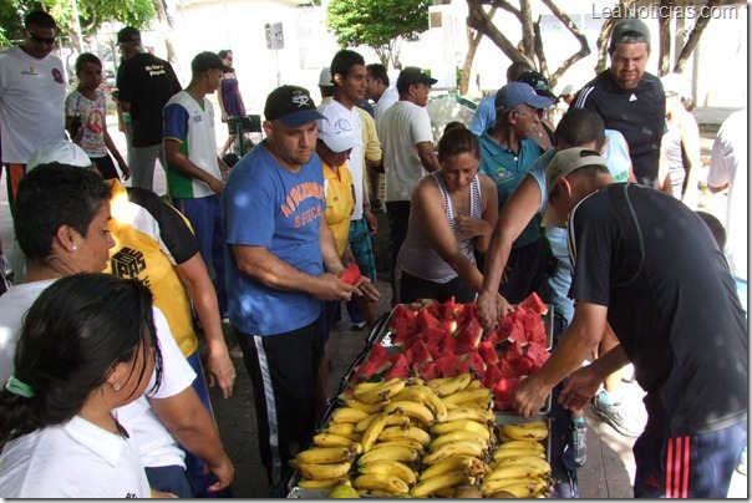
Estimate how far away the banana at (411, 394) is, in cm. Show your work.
Endpoints: (393, 397), (425, 399)
Physical size: about 12.5 cm
Apparent size = sqrt((425 - 393)^2 + (399 - 397)^2) = 32 px
Focal length: about 620 px
Depth = focal length * physical size / apparent size = 620 * 12.5 / 32 = 242.2 cm
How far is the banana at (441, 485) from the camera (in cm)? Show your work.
Endpoints: (410, 495), (466, 473)
Physical size: about 19.5 cm
Apparent size = sqrt((466 - 410)^2 + (495 - 473)^2) = 60 px
Depth = focal length * physical size / apparent size = 620 * 19.5 / 60 = 201.5 cm
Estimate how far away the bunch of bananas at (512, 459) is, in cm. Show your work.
Endpoints: (519, 423), (519, 498)
Physical size: about 26.0 cm
Apparent size = 498 - 423 = 75 px
Depth = focal length * physical size / apparent size = 620 * 26.0 / 75 = 214.9 cm
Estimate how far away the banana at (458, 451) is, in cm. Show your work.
Endpoints: (424, 457), (486, 448)
Physical size: about 21.7 cm
Apparent size = sqrt((486 - 424)^2 + (457 - 448)^2) = 63 px
Depth = focal length * physical size / apparent size = 620 * 21.7 / 63 = 213.6 cm
